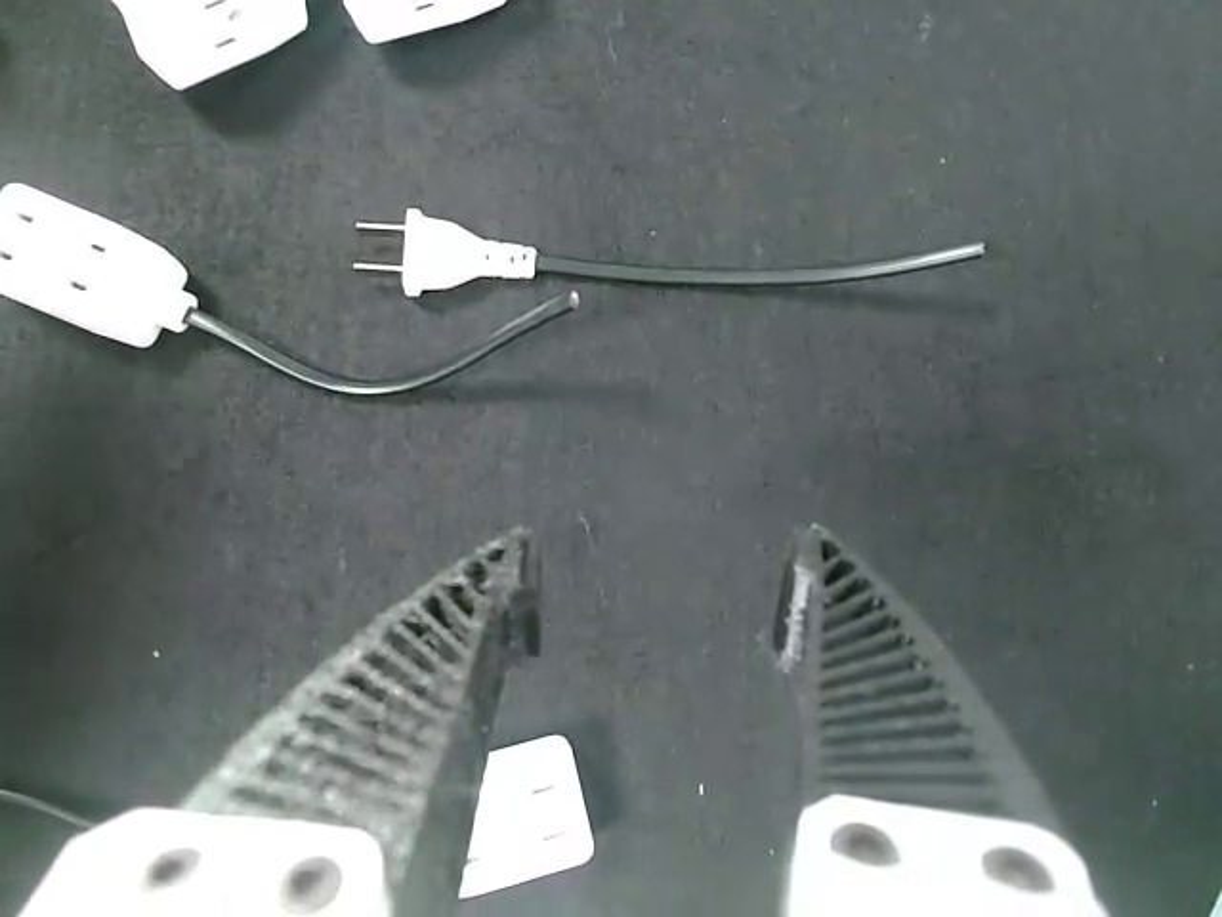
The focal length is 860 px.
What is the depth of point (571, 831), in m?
0.211
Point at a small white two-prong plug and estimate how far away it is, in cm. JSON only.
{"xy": [447, 256], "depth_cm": 25.2}
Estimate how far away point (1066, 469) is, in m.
0.253
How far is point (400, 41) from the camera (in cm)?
27.0
